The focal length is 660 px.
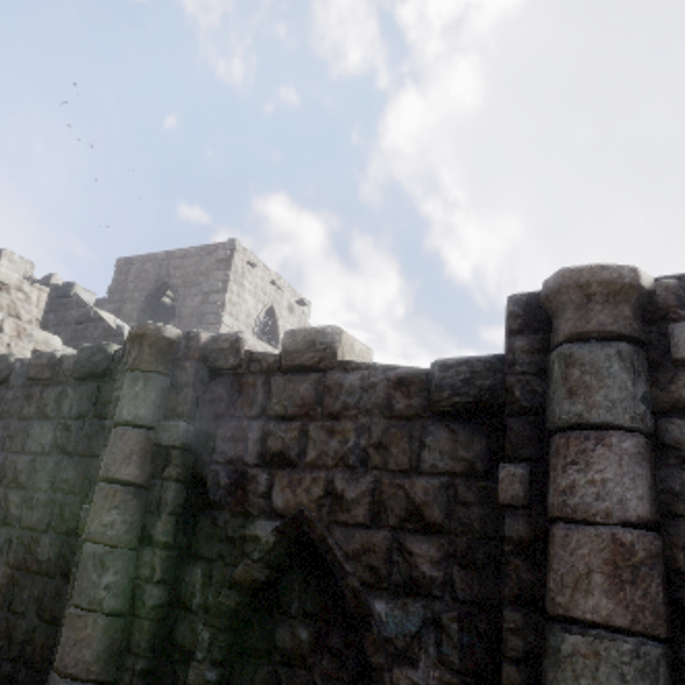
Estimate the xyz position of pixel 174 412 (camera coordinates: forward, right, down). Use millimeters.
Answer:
(7065, -1848, 764)

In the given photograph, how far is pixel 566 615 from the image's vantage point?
4.42 m

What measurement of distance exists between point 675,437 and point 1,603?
751 centimetres

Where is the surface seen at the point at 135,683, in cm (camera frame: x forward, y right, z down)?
(618, -197, 321)

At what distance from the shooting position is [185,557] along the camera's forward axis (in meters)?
6.66

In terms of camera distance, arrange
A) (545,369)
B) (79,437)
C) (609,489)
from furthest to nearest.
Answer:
1. (79,437)
2. (545,369)
3. (609,489)

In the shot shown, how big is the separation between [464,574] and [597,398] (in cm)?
169

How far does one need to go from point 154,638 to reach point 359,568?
7.51 feet

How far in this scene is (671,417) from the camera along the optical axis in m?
4.78

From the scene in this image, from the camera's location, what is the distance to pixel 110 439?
7.05 m

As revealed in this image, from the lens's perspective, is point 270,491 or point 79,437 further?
point 79,437

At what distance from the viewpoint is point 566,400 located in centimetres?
488

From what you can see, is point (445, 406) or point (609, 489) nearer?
point (609, 489)

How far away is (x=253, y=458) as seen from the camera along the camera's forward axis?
262 inches

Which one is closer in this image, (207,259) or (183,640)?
(183,640)

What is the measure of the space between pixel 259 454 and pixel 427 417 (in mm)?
1780

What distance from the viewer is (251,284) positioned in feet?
80.7

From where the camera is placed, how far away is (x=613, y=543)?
4413mm

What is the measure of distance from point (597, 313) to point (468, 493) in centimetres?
170

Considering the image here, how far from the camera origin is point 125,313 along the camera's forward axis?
982 inches

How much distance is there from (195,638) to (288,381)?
8.49 ft

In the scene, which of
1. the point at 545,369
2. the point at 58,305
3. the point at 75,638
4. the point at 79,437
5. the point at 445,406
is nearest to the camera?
the point at 545,369

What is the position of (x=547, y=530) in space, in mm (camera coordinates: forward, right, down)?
(4831, 1353, 1273)
